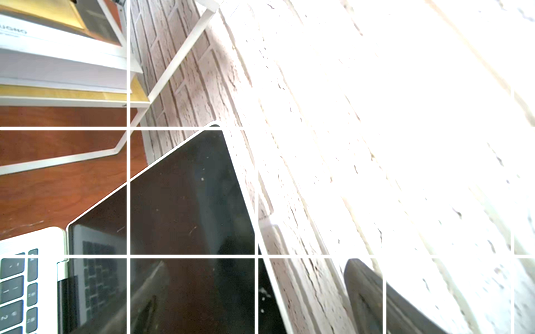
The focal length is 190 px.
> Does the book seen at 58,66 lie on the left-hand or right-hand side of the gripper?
Left
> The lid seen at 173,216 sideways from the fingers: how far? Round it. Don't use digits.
Left: six centimetres
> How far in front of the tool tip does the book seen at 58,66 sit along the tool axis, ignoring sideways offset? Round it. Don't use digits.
Fifteen centimetres
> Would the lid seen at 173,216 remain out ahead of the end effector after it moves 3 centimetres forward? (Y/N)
Y
